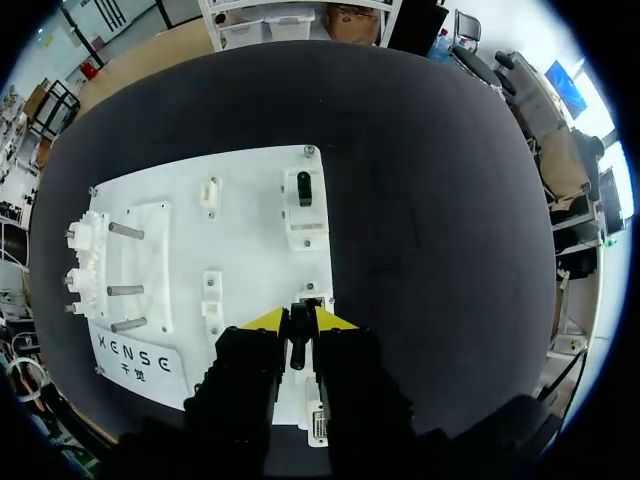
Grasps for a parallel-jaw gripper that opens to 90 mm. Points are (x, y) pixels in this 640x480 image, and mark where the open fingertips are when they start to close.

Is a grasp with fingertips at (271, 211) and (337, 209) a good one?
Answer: Yes

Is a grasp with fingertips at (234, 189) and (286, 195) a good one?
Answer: No

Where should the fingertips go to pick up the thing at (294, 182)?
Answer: [[273, 184], [334, 189]]

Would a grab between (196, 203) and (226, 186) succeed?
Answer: Yes

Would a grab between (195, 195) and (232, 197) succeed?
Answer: Yes

